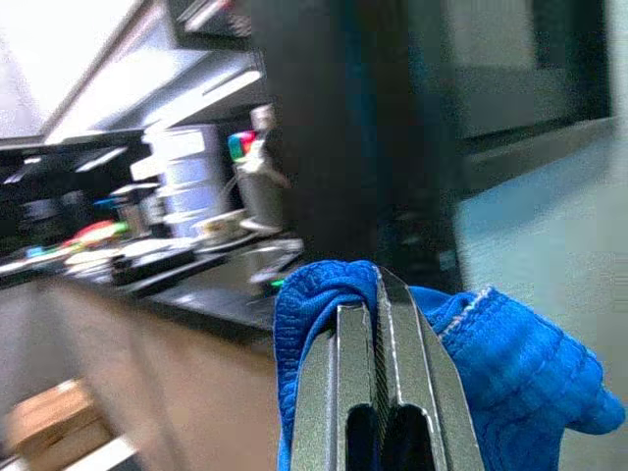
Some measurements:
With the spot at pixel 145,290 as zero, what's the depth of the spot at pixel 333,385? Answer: -76.8 centimetres
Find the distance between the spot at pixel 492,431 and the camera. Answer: 9.5 centimetres
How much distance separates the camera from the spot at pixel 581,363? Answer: 9.5 centimetres
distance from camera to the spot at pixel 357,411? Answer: 6.8 centimetres
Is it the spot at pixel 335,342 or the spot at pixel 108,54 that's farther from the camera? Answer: The spot at pixel 108,54
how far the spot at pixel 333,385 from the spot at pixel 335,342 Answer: 1.0 centimetres
